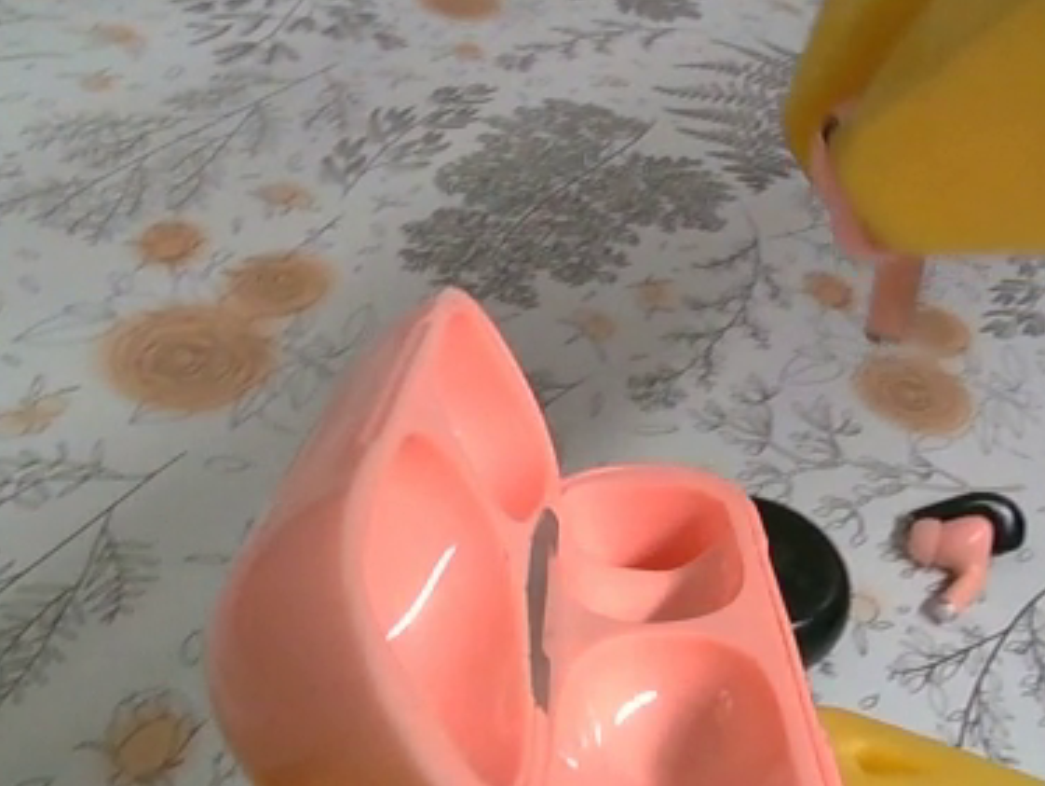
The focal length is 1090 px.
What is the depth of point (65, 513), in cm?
25.5
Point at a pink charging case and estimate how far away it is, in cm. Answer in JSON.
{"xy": [470, 647], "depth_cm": 7.1}
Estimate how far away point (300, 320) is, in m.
0.323
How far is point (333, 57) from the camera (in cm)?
45.7
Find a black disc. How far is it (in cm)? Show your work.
Position in the image: (811, 574)
Endpoints: (791, 511), (833, 645)
Span in pixels = √((833 - 791)² + (645 - 511)²) = 140 px
Physical span ≈ 3.6 cm
Distance from the camera = focal length · physical span / span in pixels = 1090 · 3.6 / 140 = 28.0 cm
